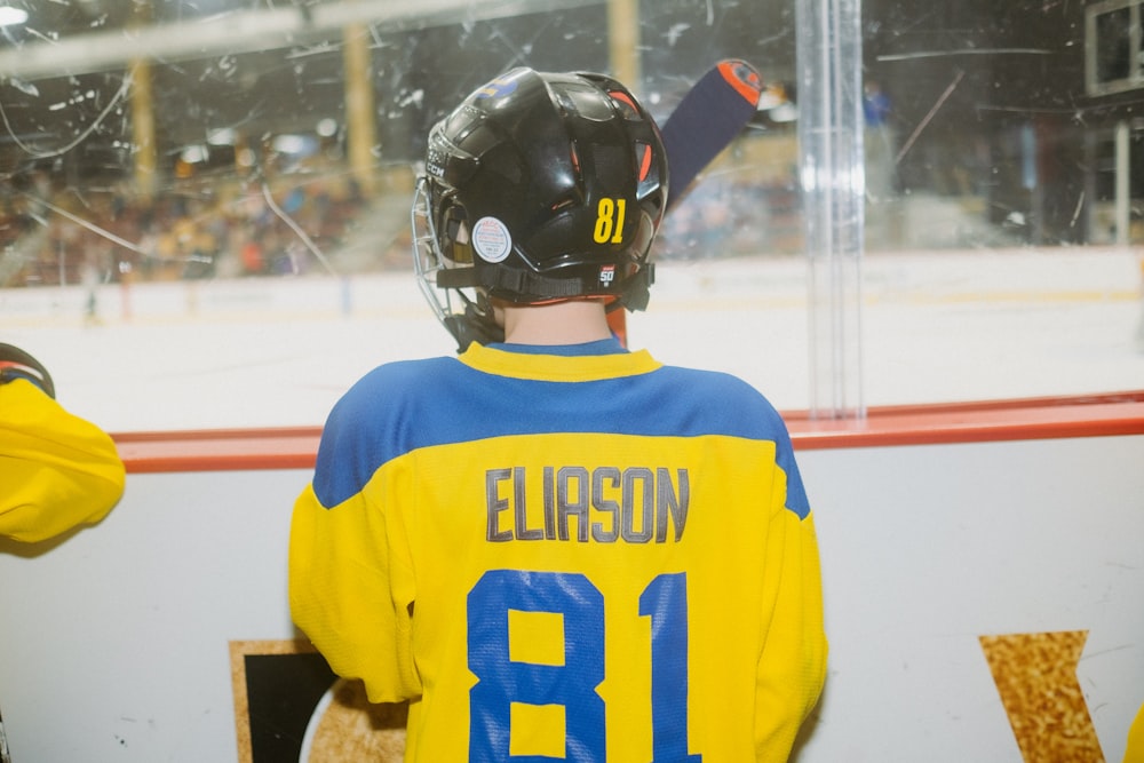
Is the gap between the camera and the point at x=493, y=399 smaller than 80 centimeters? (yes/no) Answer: No.
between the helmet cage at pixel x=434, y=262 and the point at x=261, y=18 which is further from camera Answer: Farther: the point at x=261, y=18
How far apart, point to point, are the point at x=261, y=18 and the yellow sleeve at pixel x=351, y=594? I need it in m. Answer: Roughly 1.054 meters in a straight line.
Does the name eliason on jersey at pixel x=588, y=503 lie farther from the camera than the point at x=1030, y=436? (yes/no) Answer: No.
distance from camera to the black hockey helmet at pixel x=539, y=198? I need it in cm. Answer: The depth is 108.5 centimeters.
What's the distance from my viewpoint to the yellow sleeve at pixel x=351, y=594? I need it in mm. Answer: Around 1110 millimeters.
